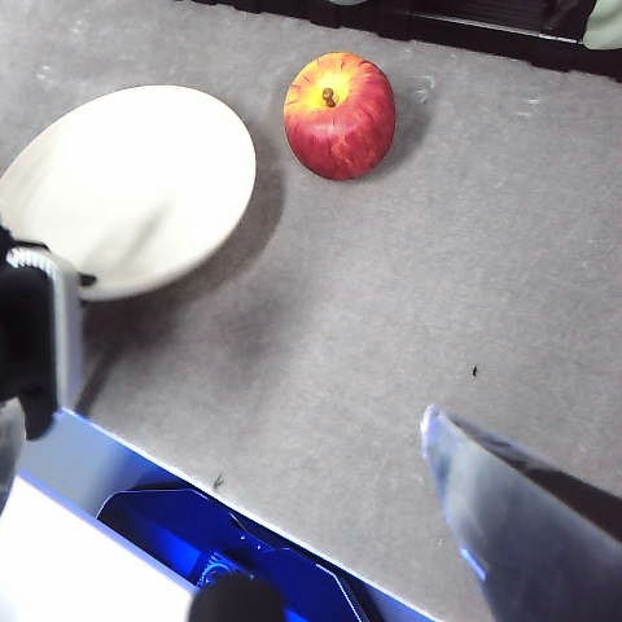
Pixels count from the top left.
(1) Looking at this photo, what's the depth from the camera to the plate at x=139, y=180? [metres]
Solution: 0.455
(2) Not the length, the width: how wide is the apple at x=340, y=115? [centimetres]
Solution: 6.8
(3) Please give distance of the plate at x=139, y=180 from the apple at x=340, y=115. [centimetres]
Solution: 17.4
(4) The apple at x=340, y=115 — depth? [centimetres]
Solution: 34.7
